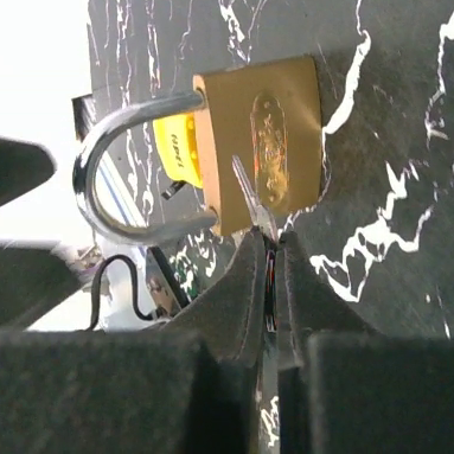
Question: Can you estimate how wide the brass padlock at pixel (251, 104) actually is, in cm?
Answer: Roughly 5.4 centimeters.

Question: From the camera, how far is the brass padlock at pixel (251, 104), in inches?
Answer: Roughly 7.7 inches.

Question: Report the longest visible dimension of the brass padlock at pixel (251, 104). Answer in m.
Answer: Roughly 0.099 meters.

